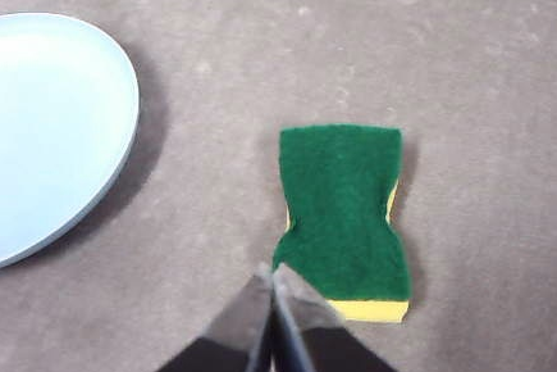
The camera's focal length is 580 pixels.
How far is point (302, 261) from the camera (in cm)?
27.7
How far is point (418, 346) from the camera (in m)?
0.283
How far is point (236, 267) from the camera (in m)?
0.315
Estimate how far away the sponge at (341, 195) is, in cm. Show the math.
Actual size ≈ 9.9 cm
Opposite edges: (341, 125), (341, 312)
Size in the image = 312 − 125 = 187 px
Depth = focal length × actual size ÷ size in the image = 580 × 9.9 ÷ 187 = 30.7 cm
